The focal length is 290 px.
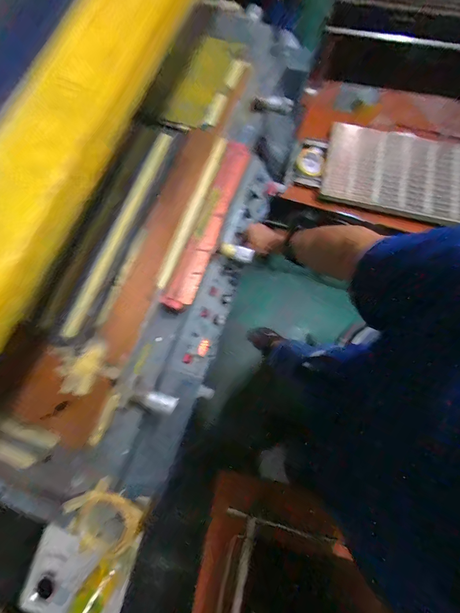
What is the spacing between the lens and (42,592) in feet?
2.218

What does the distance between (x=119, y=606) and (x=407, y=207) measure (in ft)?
4.609

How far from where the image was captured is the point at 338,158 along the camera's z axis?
977 mm

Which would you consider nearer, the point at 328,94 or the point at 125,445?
the point at 125,445

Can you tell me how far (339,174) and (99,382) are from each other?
0.967 metres

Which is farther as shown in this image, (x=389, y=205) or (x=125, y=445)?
(x=389, y=205)

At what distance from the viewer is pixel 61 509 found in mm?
518

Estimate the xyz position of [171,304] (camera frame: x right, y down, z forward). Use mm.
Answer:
(-112, -5, 552)

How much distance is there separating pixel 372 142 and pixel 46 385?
3.729 feet

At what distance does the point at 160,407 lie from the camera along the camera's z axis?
0.533 metres

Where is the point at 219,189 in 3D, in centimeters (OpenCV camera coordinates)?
(-2.2, -24.6, 60.8)

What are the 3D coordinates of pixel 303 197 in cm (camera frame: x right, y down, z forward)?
(25.8, -38.1, 101.5)

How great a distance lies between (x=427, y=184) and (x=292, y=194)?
0.455 meters

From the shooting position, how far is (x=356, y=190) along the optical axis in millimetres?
999

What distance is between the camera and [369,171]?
0.977 meters

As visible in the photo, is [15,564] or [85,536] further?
[15,564]

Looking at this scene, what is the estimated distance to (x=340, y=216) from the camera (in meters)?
1.017

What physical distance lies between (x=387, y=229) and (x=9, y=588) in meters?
1.983

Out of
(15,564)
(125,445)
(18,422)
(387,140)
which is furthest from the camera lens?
(15,564)

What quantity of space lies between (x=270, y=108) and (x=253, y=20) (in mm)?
270

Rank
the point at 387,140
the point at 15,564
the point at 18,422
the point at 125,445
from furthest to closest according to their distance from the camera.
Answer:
the point at 15,564 > the point at 387,140 > the point at 125,445 > the point at 18,422

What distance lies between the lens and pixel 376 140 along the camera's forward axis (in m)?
0.953

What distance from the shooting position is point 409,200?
3.255ft
